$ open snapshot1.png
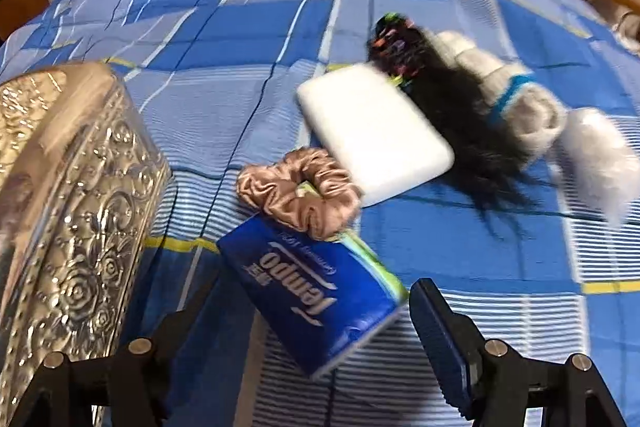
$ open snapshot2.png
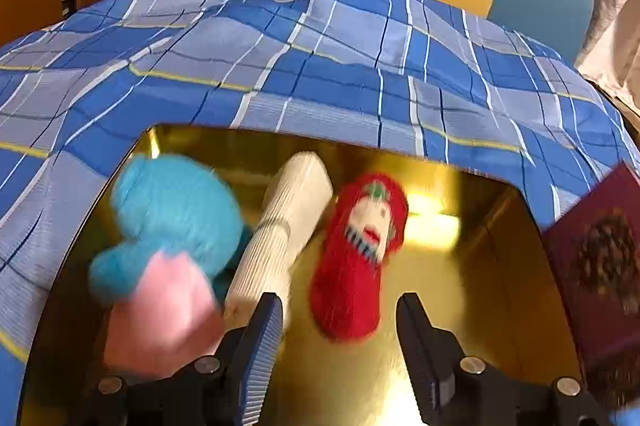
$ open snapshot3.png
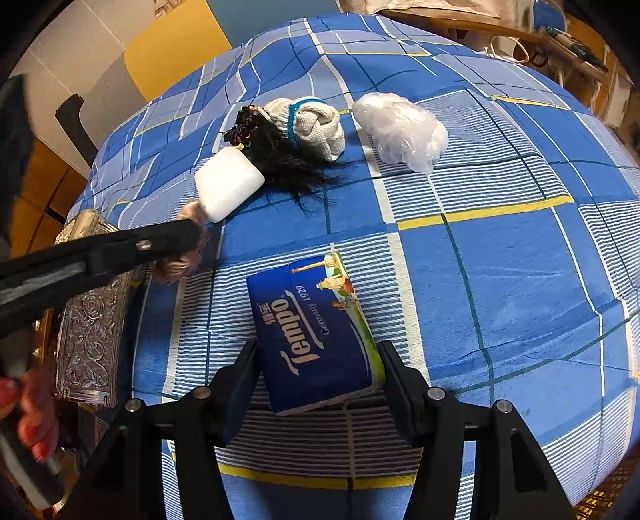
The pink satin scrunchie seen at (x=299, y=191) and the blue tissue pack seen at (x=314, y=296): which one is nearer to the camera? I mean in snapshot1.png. The blue tissue pack
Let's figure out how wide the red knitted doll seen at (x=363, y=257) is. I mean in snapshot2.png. 1.4 in
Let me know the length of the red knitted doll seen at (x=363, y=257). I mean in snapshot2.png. 4.0 in
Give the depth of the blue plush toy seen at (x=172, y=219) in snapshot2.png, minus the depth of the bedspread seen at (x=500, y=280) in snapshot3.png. 1.0 in
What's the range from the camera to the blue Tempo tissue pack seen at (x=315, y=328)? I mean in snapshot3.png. 4.4 in
